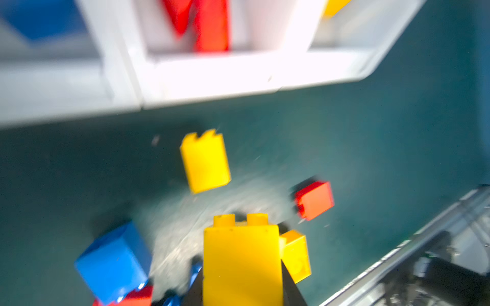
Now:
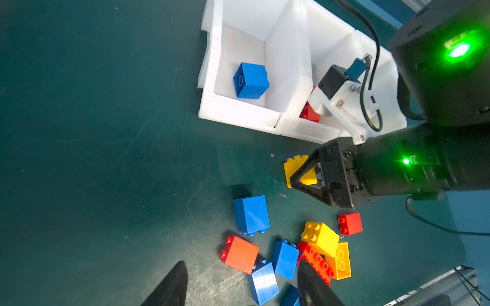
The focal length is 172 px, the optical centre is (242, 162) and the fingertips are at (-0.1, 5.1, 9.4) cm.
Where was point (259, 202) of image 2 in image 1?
[112, 256]
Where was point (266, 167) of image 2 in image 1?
[149, 165]
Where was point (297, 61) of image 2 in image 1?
out of view
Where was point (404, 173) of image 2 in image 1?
out of view
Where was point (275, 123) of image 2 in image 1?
[104, 92]
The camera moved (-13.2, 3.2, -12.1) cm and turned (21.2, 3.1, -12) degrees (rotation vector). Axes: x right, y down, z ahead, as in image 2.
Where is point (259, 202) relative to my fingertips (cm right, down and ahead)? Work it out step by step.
In image 1: (112, 256)
Lens distortion: small
Without the rotation = (112, 256) rotated by (-21.2, -3.1, 12) degrees = (19, 327)
Shift in x = 19 − 259 = -240 px
Pixels from centre = 19 − 242 = -223 px
Depth = (focal length × move right − pixels from centre × move ahead) ÷ shift = (172 × (-13.2) − (-223) × (-12.1)) ÷ (-240) = (-2270.4 − 2698.3) ÷ (-240) = -4968.7 ÷ (-240) = 20.7 cm
Right of the camera ≈ 2.0 cm
Down from the camera ≈ 4.5 cm
From the fingertips = (right, down, depth) − fingertips = (2.0, 4.5, 20.7) − (-0.1, 5.1, 9.4) = (2.1, -0.6, 11.3) cm
Between the fingers? no
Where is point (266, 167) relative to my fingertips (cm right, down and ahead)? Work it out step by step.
In image 1: (149, 165)
Lens distortion: small
Without the rotation = (149, 165) rotated by (-21.2, -3.1, 12) degrees = (125, 210)
Shift in x = 125 − 266 = -141 px
Pixels from centre = 125 − 242 = -117 px
Depth = (focal length × move right − pixels from centre × move ahead) ÷ shift = (172 × (-13.2) − (-117) × (-12.1)) ÷ (-141) = (-2270.4 − 1415.7) ÷ (-141) = -3686.1 ÷ (-141) = 26.1 cm
Right of the camera = (x − centre x) × depth ÷ focal length = (266 − 242) × 26.1 ÷ 172 = 3.6 cm
Down from the camera = (y − centre y) × depth ÷ focal length = (167 − 162) × 26.1 ÷ 172 = 0.8 cm
From the fingertips = (right, down, depth) − fingertips = (3.6, 0.8, 26.1) − (-0.1, 5.1, 9.4) = (3.7, -4.3, 16.7) cm
Between the fingers? no
